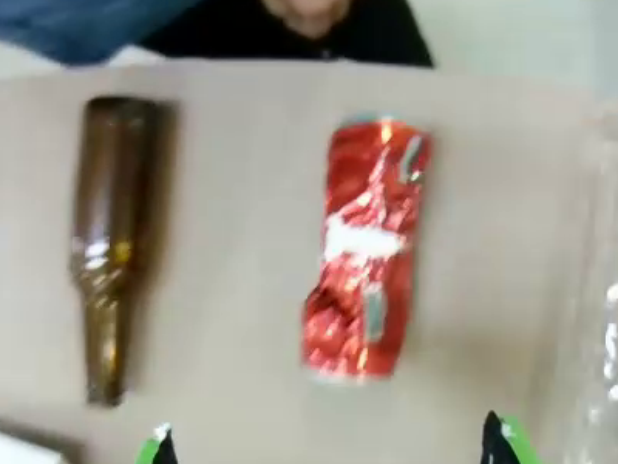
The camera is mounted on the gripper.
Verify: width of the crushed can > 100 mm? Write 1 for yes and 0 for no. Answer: 0
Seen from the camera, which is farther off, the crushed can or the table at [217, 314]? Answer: The table.
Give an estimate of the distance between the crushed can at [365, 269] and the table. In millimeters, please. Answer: Roughly 116 mm.
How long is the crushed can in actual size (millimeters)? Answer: Roughly 128 mm.
